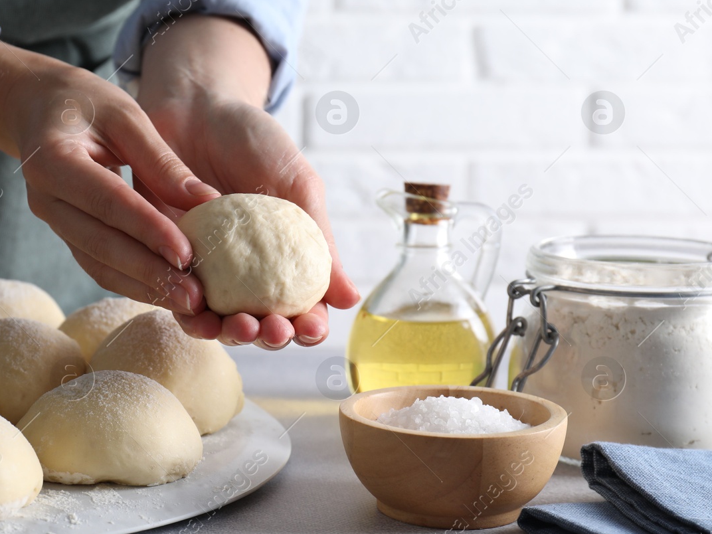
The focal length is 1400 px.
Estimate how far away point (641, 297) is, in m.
0.760
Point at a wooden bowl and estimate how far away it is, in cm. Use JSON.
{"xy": [451, 458], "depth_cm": 67.5}
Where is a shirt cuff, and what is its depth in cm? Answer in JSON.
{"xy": [215, 2], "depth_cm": 96.2}
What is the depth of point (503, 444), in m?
0.673
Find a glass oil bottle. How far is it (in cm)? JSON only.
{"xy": [426, 297], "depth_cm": 85.5}
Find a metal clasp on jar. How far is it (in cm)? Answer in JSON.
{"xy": [521, 332], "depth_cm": 80.1}
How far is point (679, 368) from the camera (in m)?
0.751
